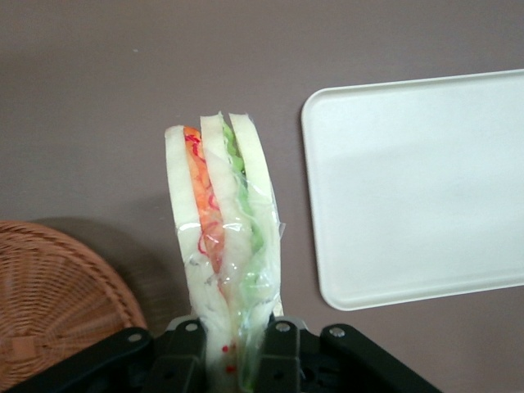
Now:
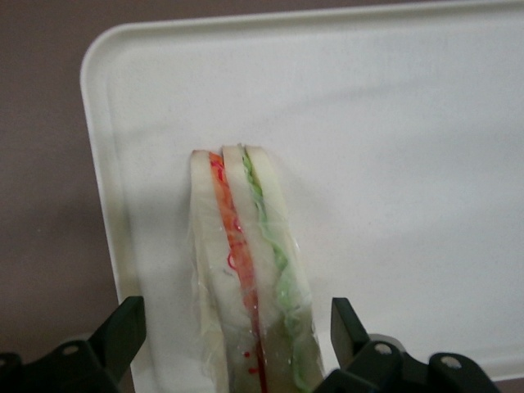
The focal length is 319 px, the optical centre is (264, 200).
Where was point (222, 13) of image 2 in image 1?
[368, 79]
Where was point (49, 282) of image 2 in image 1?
hidden
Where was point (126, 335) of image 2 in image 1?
on the gripper
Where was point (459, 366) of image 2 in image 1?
on the gripper
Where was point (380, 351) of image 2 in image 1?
on the gripper
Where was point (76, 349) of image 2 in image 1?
on the gripper
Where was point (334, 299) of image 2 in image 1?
on the gripper
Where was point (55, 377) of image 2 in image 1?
on the gripper
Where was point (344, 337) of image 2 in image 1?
on the gripper
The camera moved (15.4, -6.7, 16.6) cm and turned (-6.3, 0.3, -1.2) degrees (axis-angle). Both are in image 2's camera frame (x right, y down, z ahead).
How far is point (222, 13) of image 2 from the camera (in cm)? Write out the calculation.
In image 1: (368, 79)
Lens distortion: small
With the camera's turn undone = (368, 79) rotated by (6.3, -0.3, 1.2) degrees = (374, 40)
Parallax in x = 374 - 222 = 152 px
Pixels from centre = 374 - 264 = 110 px
Depth = (focal length * move right - pixels from centre * move ahead) / parallax = (319 * 15.4 - 110 * 16.6) / 152 = (4912.6 - 1826) / 152 = 3086.6 / 152 = 20.3 cm
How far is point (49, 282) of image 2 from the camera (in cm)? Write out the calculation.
In image 1: hidden, so can't triangulate
Depth by eye ~ 21.8 cm
